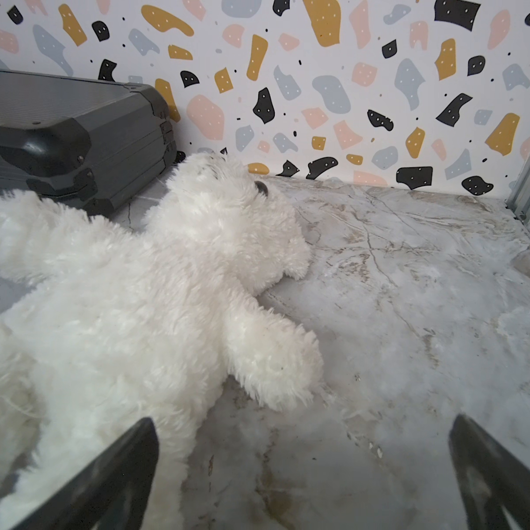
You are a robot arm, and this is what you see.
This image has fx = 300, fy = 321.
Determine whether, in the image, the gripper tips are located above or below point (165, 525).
above

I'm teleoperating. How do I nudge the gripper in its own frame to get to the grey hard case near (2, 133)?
left 0.252 m / up 0.065 m / forward 0.213 m

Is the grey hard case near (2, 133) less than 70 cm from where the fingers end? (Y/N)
Y

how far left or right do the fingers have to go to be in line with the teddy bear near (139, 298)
left 0.083 m

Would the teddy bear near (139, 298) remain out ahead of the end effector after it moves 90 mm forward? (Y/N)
N

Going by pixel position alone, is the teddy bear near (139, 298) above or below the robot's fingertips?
above

